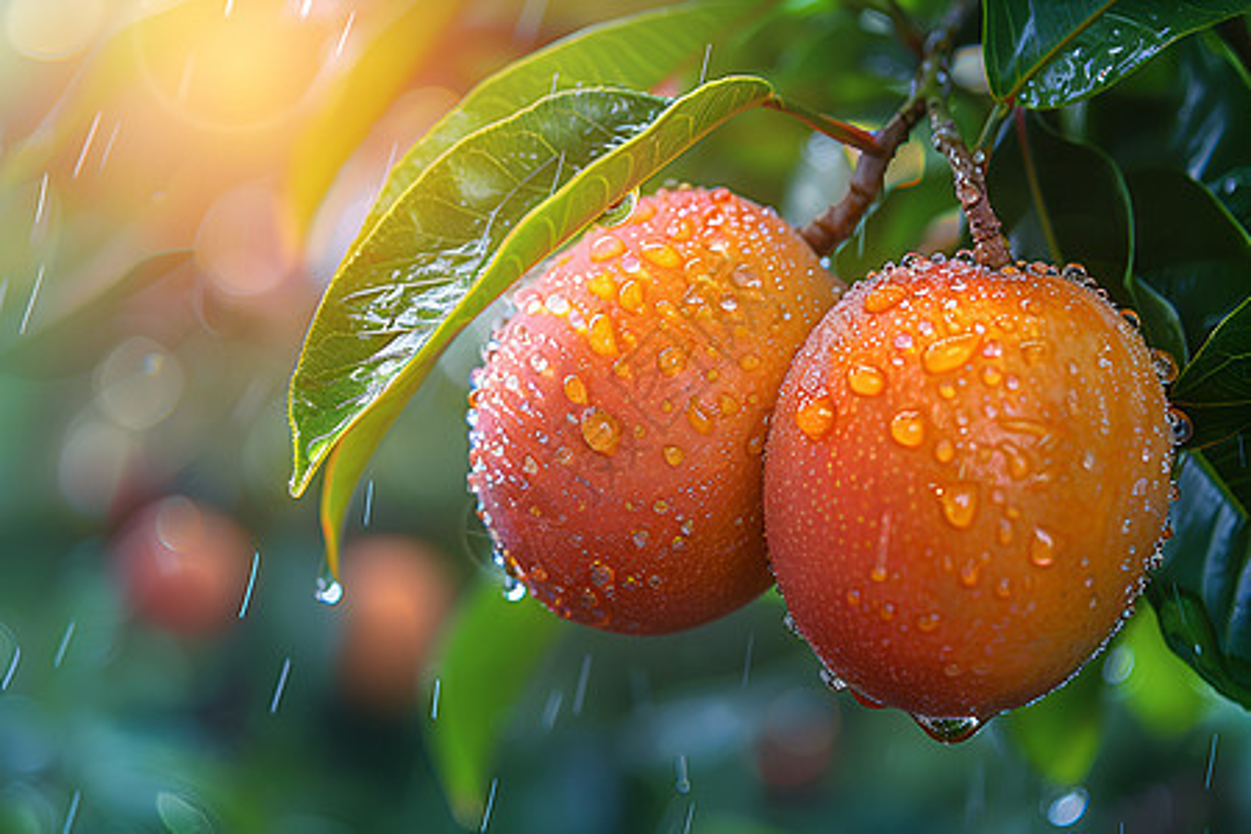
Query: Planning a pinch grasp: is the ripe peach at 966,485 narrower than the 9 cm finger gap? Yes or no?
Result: yes
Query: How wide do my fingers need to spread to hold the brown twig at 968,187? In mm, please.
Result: 5 mm
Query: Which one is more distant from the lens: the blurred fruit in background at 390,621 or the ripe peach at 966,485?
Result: the blurred fruit in background
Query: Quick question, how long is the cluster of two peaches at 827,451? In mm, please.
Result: 125 mm
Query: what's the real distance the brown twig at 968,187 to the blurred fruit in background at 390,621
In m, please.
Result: 0.449 m
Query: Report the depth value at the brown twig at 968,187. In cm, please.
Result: 33.0 cm
